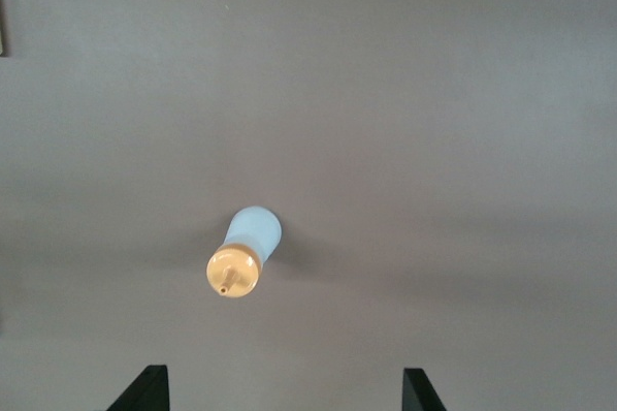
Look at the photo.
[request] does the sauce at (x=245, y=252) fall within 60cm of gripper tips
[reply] Yes.
